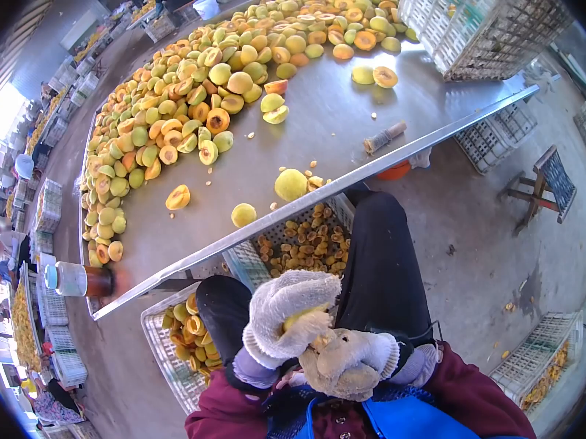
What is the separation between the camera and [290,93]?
52.4cm

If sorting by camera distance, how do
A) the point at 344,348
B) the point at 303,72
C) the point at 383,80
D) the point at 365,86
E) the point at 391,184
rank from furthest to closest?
1. the point at 391,184
2. the point at 303,72
3. the point at 365,86
4. the point at 383,80
5. the point at 344,348

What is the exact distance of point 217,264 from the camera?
0.898 meters

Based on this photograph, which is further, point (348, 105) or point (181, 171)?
point (181, 171)

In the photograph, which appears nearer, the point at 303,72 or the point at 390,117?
the point at 390,117

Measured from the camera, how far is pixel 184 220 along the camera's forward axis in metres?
0.510

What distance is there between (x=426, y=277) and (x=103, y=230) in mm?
1120

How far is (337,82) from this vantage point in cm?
50.3

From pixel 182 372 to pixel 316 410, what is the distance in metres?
0.674

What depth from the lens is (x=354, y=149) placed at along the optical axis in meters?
0.451

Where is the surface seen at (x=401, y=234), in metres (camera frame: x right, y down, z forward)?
(0.185, 0.027, 0.353)

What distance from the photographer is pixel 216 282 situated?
467mm

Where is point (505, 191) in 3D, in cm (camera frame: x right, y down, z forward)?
(98.3, -12.6, 67.9)

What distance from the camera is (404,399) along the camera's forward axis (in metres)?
0.181

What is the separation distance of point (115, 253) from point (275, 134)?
59.2cm

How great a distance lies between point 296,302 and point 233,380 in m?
0.177

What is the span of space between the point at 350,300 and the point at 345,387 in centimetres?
22.0

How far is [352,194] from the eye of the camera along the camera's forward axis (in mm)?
555

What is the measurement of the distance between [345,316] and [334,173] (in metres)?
0.288

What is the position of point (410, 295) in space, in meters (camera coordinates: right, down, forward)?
(0.200, 0.130, 0.331)

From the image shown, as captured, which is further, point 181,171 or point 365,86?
point 181,171

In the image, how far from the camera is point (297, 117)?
497 millimetres

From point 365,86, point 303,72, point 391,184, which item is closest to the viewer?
point 365,86
